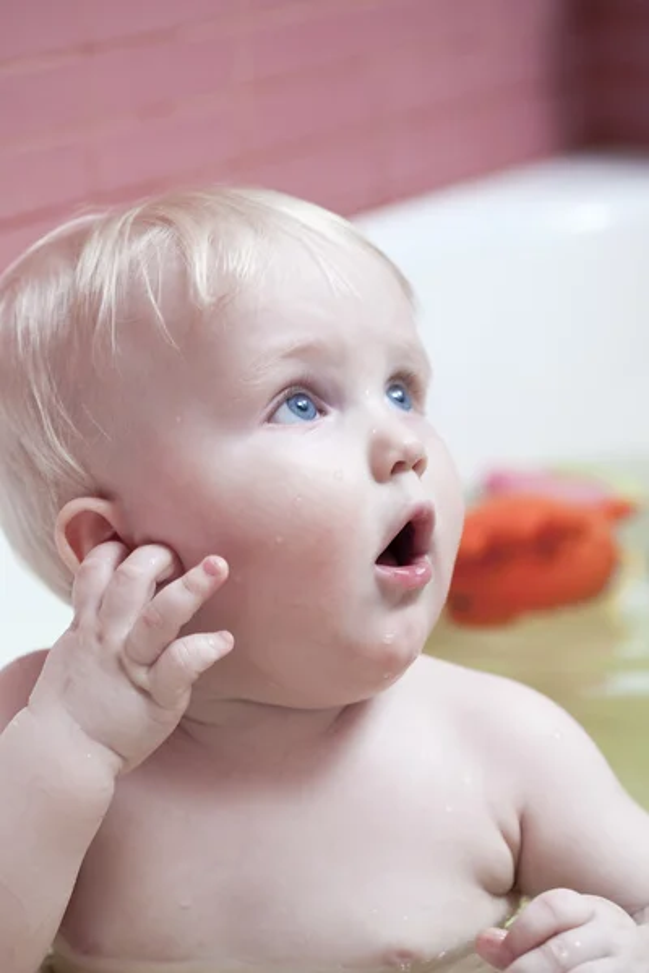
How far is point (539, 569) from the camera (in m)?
1.175
